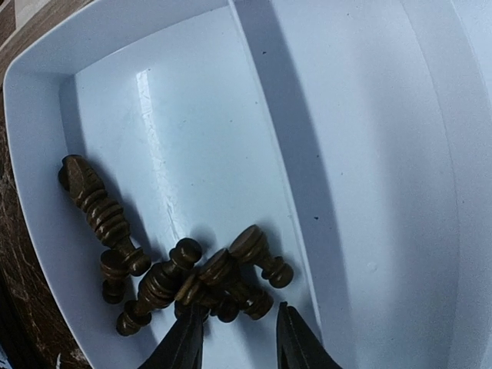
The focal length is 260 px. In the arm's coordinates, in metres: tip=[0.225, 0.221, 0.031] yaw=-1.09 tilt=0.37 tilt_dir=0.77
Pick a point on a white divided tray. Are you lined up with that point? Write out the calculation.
White divided tray: pixel (324, 122)
Where the gripper would land: (242, 307)
Gap right in the image ~ 0.031 m
Gap up in the image ~ 0.075 m
Image right, in the arm's axes = (cos(yaw), sin(yaw)) = (cos(-1.09), sin(-1.09)) = (0.462, -0.887)
Image up, in the arm's axes = (-sin(yaw), cos(yaw)) = (0.887, 0.462)
Move = gap right * image right + gap up * image up = 0.031 * (0.462, -0.887) + 0.075 * (0.887, 0.462) = (0.081, 0.007) m
New position = tip + move = (0.225, 0.221) + (0.081, 0.007) = (0.306, 0.228) m
Distance to move = sqrt(0.081**2 + 0.007**2) = 0.081 m
Lined up (within 0.02 m)? 0.081 >= 0.02, so no
